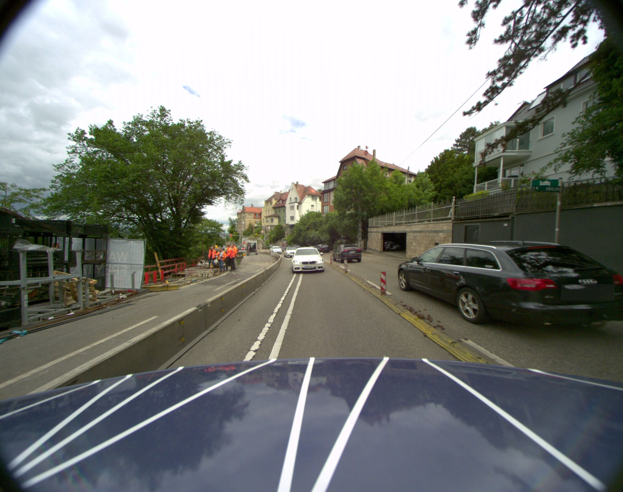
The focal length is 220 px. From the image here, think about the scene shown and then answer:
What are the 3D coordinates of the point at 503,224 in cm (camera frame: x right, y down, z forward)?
(787, -100, 903)

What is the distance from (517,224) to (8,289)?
13788mm

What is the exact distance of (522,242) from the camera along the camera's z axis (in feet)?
23.2

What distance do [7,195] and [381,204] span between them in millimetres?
30426

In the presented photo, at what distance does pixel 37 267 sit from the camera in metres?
6.01

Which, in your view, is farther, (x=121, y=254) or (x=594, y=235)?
(x=121, y=254)

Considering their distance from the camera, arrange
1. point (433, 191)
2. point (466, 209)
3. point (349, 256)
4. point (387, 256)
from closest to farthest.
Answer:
point (466, 209) < point (349, 256) < point (387, 256) < point (433, 191)

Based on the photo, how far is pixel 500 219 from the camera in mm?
9534

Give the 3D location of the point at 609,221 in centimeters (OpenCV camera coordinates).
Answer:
(680, -61, 501)

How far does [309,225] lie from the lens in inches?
2043

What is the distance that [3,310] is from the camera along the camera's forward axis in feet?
14.8

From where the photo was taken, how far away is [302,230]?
182 feet

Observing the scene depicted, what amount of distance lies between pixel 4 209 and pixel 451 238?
70.0 ft

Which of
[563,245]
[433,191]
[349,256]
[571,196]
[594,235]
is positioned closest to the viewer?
[594,235]

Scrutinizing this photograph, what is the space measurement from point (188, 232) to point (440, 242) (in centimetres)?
2071

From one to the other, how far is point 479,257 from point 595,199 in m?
7.42

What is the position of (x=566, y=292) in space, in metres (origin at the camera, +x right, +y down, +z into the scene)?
(3.05, 0.54, 2.63)

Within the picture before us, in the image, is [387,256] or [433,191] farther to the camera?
[433,191]

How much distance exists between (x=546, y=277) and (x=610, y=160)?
18.8 ft

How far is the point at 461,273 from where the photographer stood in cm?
450

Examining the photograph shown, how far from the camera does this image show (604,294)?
2538mm

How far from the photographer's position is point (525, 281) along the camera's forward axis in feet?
10.9

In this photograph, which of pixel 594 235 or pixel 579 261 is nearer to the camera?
pixel 579 261
